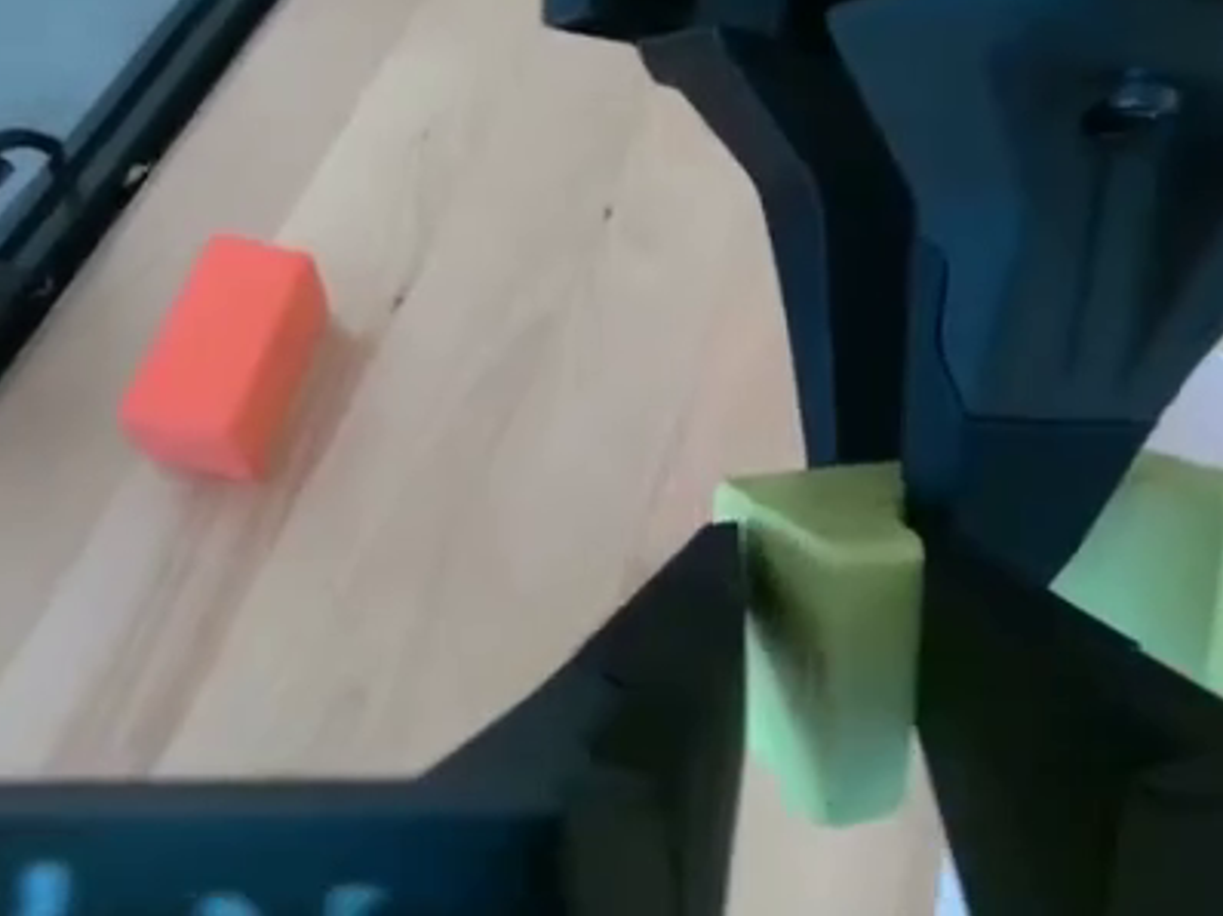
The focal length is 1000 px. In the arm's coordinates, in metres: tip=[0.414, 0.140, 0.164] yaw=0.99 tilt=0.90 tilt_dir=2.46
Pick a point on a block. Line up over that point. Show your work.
Block: pixel (825, 588)
Going straight down, the gripper lands at: (830, 592)
Gap right in the picture ≈ -0.003 m
Gap up in the picture ≈ -0.004 m
Picture right, in the arm's axes = (cos(yaw), sin(yaw)) = (cos(0.99), sin(0.99)) = (0.549, 0.836)
Picture up, in the arm's axes = (-sin(yaw), cos(yaw)) = (-0.836, 0.549)
Move = gap right × picture right + gap up × picture up = -0.003 × (0.549, 0.836) + (-0.004) × (-0.836, 0.549) = (0.002, -0.005) m
Goal = tip + move = (0.414, 0.140) + (0.002, -0.005) = (0.416, 0.135) m
Distance to move = √(0.002² + (-0.005)²) = 0.005 m
Lined up already (within 0.02 m)? 0.005 < 0.02, so yes
